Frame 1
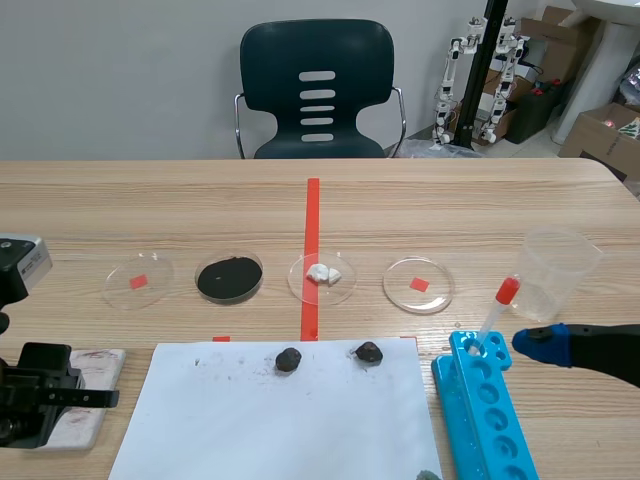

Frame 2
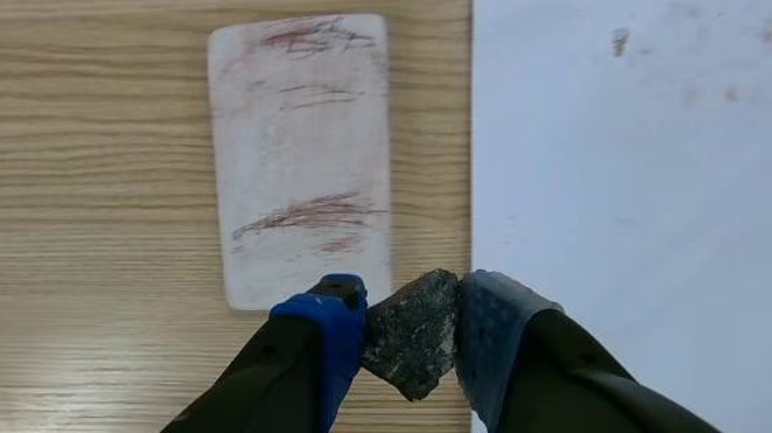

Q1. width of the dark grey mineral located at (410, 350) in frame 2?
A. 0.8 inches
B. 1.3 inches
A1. A

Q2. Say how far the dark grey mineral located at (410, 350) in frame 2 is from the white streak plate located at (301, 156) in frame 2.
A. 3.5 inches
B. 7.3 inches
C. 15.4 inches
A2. A

